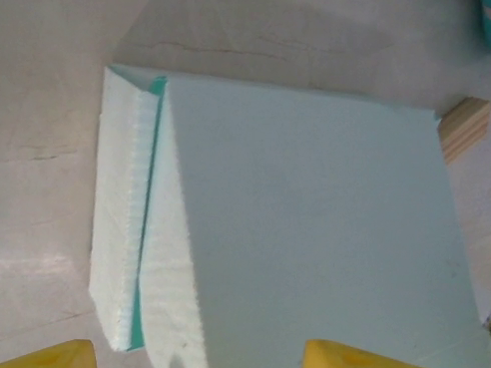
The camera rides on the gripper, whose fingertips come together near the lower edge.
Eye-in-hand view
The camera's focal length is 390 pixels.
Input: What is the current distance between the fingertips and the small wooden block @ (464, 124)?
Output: Roughly 0.253 meters.
